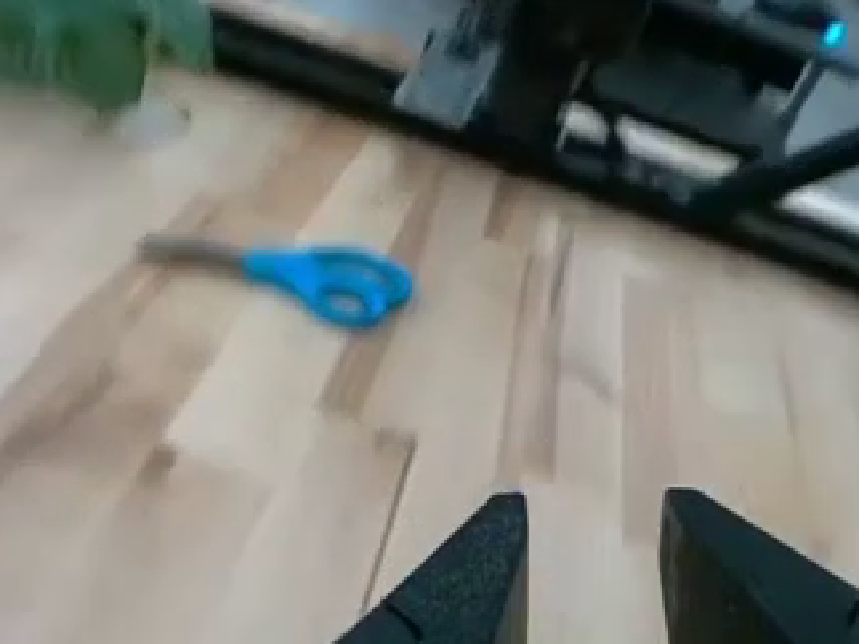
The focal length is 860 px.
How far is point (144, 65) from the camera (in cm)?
45.6
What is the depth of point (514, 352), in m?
0.412
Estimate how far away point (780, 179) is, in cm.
56.1
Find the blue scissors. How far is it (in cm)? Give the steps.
Location: (352, 286)
Edges: (170, 234), (401, 303)
Size in the image = √((401 − 170)² + (303 − 234)²) = 241 px
True size ≈ 11.3 cm
Distance from the camera = focal length × true size ÷ size in the image = 860 × 11.3 ÷ 241 = 40.3 cm
